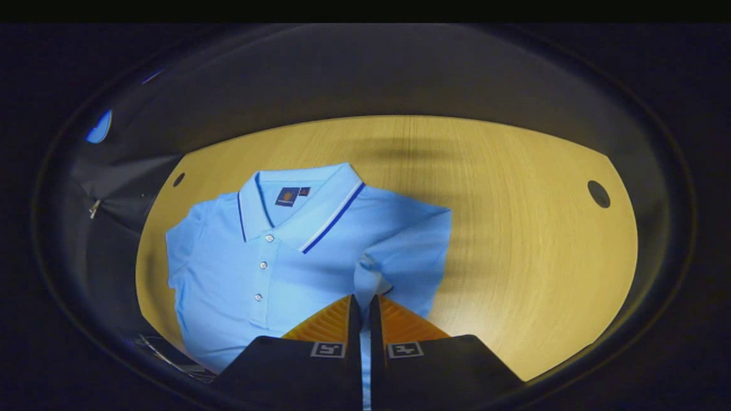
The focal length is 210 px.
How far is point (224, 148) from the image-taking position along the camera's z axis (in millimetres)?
349

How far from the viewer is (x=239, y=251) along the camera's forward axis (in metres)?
0.201

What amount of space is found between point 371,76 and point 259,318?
336 mm

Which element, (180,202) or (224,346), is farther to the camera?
(180,202)

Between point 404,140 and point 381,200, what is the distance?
0.107 metres

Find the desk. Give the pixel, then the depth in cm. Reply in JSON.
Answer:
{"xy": [527, 238], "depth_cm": 15.8}

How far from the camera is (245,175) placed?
280 mm

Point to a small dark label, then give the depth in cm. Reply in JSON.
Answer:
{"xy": [286, 196], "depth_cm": 22.2}

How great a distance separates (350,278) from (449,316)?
9.3 cm

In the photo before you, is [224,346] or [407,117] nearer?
[224,346]

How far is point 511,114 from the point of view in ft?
0.730

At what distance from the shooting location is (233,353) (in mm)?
135

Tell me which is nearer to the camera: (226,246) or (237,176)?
(226,246)

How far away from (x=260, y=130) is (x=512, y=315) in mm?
483

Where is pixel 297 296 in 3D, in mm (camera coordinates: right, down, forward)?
(-61, 91, 163)

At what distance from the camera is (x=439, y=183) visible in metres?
0.207

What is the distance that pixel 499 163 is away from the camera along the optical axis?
8.26 inches

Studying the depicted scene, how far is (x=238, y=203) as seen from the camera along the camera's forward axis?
0.750 ft

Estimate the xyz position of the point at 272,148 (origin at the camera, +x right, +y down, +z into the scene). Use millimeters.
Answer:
(-145, -108, 300)

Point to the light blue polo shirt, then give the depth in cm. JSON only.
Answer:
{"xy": [286, 263], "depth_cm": 18.2}
